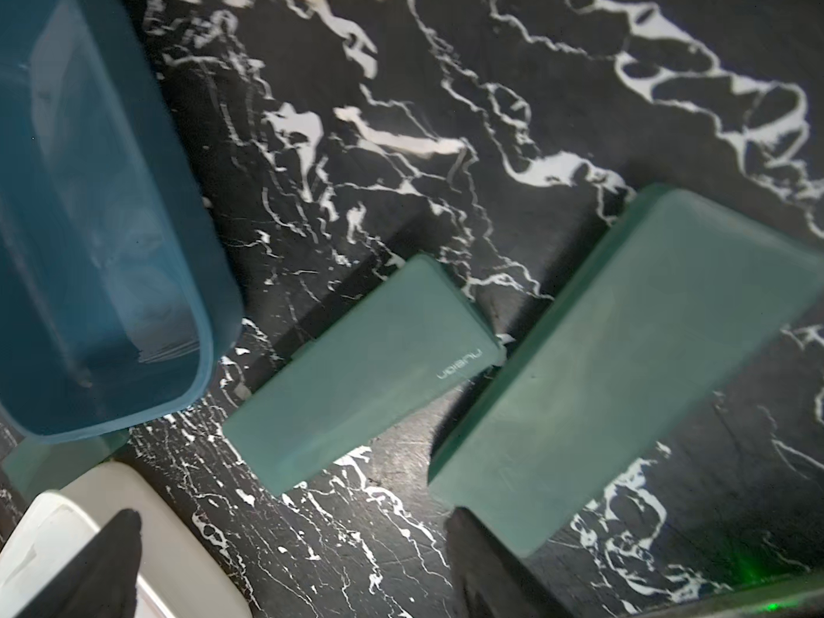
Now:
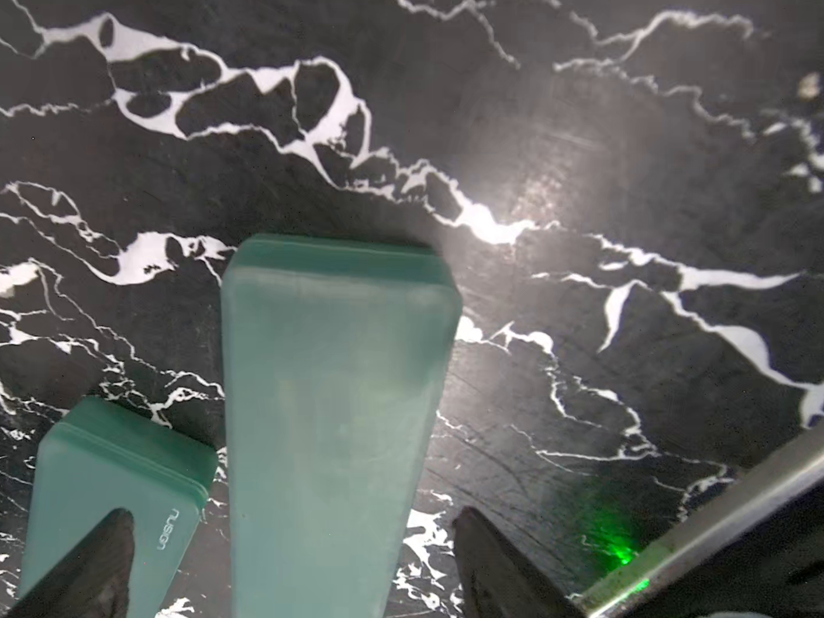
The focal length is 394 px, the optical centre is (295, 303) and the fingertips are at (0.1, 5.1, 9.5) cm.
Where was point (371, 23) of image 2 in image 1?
out of view
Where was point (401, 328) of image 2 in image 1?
[774, 282]
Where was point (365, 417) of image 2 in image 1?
[684, 343]
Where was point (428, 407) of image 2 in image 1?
[737, 360]
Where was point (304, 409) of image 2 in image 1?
[640, 320]
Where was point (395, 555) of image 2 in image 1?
[617, 469]
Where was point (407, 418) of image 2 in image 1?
[713, 362]
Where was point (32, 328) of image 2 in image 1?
[422, 186]
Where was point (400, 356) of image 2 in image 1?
[758, 299]
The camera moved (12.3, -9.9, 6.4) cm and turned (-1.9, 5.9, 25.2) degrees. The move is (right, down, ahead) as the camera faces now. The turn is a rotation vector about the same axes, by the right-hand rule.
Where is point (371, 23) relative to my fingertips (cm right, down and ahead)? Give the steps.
In image 1: out of view, so can't triangulate
Depth by eye: about 10.2 cm
Right of the camera: about 2.0 cm
Down from the camera: about -6.8 cm
Offset = (right, down, depth) - fingertips = (2.0, -6.8, 10.2) - (0.1, 5.1, 9.5) = (1.9, -11.9, 0.7) cm
Between the fingers? no
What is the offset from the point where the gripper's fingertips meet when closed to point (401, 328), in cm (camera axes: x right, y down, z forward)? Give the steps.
In image 1: (774, 282)
Lens distortion: small
Corrected for the turn = (774, 282) rotated by (1.9, -5.9, -25.2) degrees = (639, 97)
Parallax in x = 639 - 401 = 238 px
Pixels from centre = 639 - 295 = 344 px
Depth = (focal length * move right - pixels from centre * move ahead) / parallax = (394 * 12.3 - 344 * 6.4) / 238 = (4846.2 - 2201.6) / 238 = 2644.6 / 238 = 11.1 cm
Right of the camera = (x - centre x) * depth / focal length = (401 - 295) * 11.1 / 394 = 3.0 cm
Down from the camera = (y - centre y) * depth / focal length = (328 - 303) * 11.1 / 394 = 0.7 cm
Offset = (right, down, depth) - fingertips = (3.0, 0.7, 11.1) - (0.1, 5.1, 9.5) = (2.9, -4.4, 1.6) cm
Between the fingers? no
